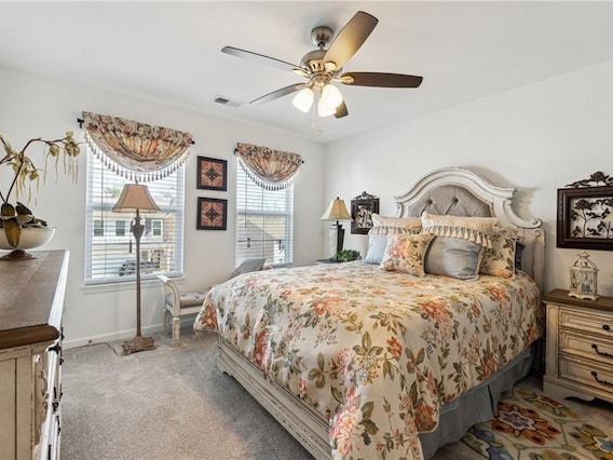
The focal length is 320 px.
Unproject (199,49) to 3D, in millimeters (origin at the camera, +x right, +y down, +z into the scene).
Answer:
(-831, -1402, 2478)

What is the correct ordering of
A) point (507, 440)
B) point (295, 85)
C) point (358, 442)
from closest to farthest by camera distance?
point (358, 442) < point (507, 440) < point (295, 85)

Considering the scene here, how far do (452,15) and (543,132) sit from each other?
1563 millimetres

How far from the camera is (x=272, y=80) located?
9.75ft

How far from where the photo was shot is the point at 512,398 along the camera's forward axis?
7.55 feet

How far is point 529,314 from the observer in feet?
7.93

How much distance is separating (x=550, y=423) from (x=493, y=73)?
273cm

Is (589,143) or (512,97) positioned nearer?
(589,143)

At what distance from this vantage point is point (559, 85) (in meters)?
2.77

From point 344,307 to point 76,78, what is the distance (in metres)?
3.28

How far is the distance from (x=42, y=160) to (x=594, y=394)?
4.86 meters

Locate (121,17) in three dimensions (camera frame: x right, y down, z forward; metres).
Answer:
(-1.22, -1.40, 2.12)

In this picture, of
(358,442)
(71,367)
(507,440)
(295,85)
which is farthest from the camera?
(71,367)

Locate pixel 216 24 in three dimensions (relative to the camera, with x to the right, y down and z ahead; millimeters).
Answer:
(-611, -1398, 2169)

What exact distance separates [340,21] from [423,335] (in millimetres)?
2000

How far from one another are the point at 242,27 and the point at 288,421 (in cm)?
254

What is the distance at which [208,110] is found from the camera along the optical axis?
3814 millimetres

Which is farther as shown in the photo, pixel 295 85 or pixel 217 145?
pixel 217 145

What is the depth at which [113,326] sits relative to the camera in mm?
3378

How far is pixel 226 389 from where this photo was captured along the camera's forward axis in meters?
2.41

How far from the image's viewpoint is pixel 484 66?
8.70 feet

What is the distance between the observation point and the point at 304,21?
209cm

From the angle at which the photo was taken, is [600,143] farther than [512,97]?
No
